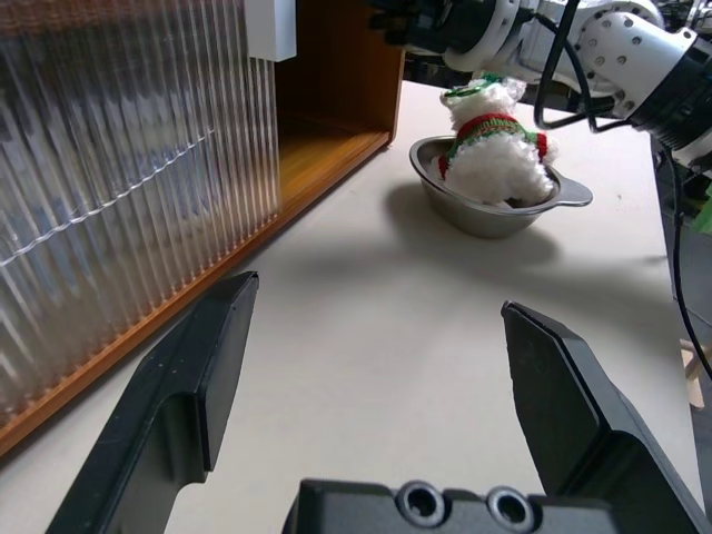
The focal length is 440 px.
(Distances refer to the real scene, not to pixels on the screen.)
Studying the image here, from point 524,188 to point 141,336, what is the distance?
0.303 meters

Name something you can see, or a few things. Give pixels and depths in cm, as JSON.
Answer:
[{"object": "steel bowl", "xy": [491, 214], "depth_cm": 34.1}, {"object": "toy", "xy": [491, 155], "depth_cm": 35.4}]

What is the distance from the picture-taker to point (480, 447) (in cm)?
22.4

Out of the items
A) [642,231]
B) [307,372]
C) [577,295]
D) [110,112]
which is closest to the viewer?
[110,112]

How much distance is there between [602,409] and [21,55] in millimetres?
202

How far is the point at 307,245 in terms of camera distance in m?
0.349

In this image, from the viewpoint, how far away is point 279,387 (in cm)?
24.6

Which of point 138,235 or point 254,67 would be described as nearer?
point 138,235

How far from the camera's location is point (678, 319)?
0.309 meters

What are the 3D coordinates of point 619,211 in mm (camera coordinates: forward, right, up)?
(421, 257, 56)

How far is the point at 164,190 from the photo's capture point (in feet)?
0.750

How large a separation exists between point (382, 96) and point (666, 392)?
369 mm

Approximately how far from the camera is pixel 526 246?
366 millimetres

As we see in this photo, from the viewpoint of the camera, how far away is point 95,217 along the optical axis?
0.651 ft

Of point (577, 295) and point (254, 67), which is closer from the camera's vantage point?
point (254, 67)

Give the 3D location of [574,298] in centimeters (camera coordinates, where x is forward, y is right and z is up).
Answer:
(32.0, 16.1, -2.2)

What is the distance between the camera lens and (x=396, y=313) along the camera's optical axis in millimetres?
297

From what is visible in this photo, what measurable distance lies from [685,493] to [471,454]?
17.2 cm
